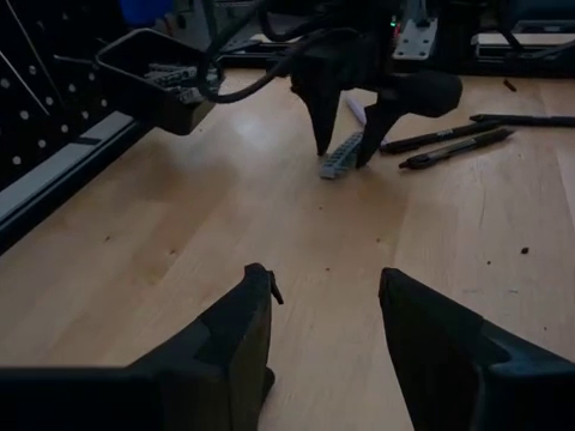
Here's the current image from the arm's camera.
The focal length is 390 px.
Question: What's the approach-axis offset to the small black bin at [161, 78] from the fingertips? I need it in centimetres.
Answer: ~33.0 centimetres

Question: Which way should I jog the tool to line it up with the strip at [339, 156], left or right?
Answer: right

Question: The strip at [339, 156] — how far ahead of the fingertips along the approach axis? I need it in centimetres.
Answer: ~31.3 centimetres

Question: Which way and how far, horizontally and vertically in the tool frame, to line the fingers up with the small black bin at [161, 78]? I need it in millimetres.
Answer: 143 millimetres to the left; 56 millimetres up

